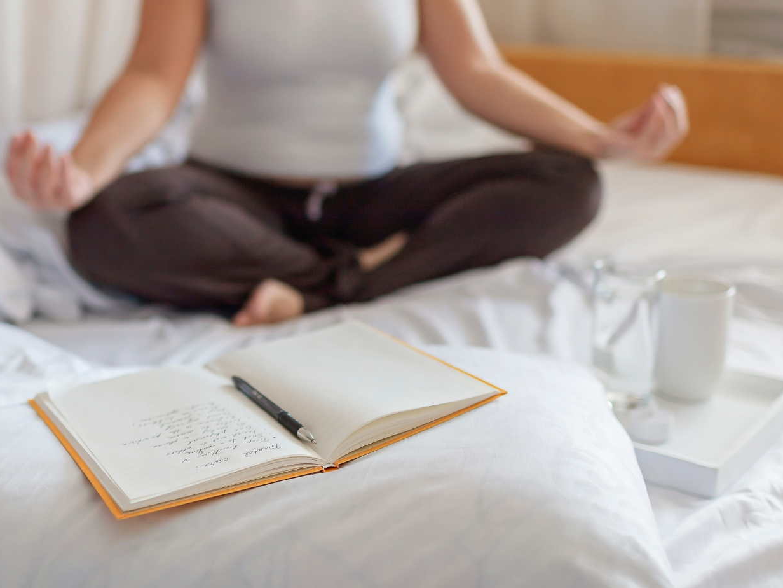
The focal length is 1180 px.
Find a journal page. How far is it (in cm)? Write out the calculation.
Pixel: (348, 381)
Endpoints: (206, 366), (498, 389)
Size in pixels = √((498 - 206)² + (389 - 366)²) = 293 px
Real size ≈ 21.4 cm
Depth = focal length × real size / size in pixels = 1180 × 21.4 / 293 = 86.2 cm
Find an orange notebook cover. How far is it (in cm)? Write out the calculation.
Pixel: (270, 480)
Endpoints: (95, 483), (503, 392)
Size in pixels = √((503 - 95)² + (483 - 392)²) = 418 px
Real size ≈ 26.5 cm
Depth = focal length × real size / size in pixels = 1180 × 26.5 / 418 = 74.8 cm
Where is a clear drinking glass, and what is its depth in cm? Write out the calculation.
Pixel: (625, 330)
Endpoints: (624, 263), (626, 408)
Size in pixels = √((626 - 624)² + (408 - 263)²) = 145 px
Real size ≈ 11.9 cm
Depth = focal length × real size / size in pixels = 1180 × 11.9 / 145 = 96.8 cm
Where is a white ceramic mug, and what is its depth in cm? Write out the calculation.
Pixel: (692, 335)
Endpoints: (684, 400), (700, 276)
Size in pixels = √((700 - 684)² + (400 - 276)²) = 125 px
Real size ≈ 10.4 cm
Depth = focal length × real size / size in pixels = 1180 × 10.4 / 125 = 98.2 cm
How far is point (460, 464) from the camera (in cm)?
75.8
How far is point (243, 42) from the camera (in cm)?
138.0
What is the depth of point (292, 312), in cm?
132.7
